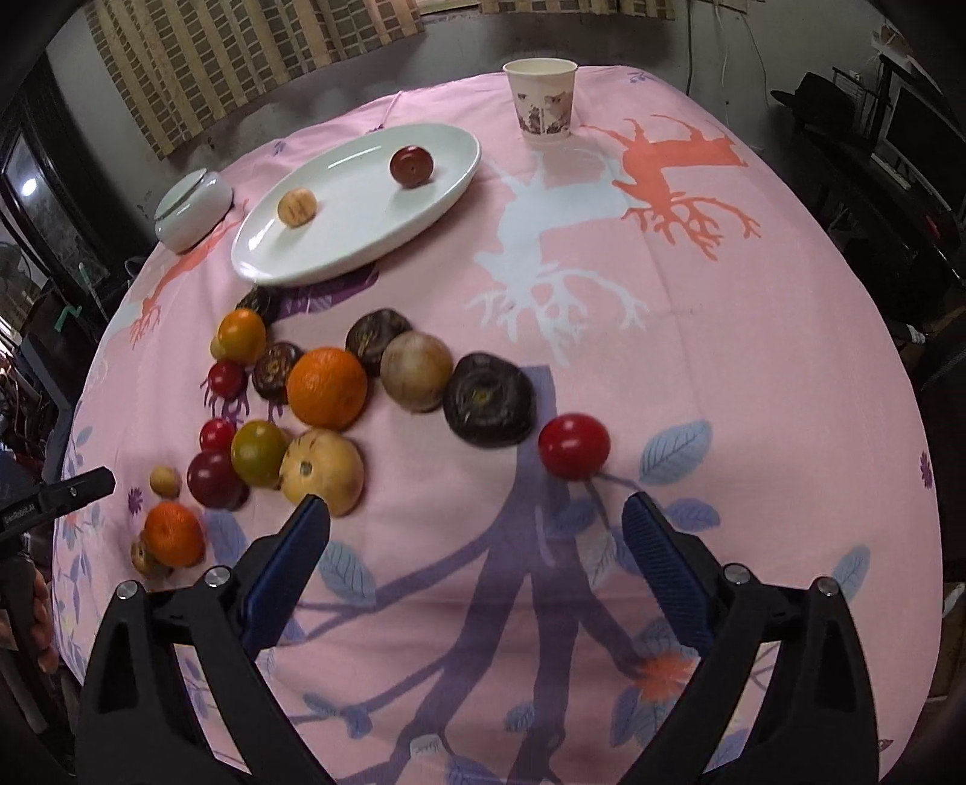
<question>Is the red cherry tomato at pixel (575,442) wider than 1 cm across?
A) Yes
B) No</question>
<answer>A</answer>
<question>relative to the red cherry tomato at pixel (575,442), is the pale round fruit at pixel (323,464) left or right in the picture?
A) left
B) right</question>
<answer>A</answer>
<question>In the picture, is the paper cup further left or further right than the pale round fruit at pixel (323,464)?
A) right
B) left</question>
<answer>A</answer>
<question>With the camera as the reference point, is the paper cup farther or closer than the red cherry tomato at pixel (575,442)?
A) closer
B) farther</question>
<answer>B</answer>
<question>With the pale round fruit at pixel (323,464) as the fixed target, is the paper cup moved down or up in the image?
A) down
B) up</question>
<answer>A</answer>
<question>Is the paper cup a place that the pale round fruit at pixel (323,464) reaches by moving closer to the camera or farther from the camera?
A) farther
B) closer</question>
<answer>A</answer>
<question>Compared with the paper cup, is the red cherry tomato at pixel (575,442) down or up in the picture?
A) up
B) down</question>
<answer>B</answer>
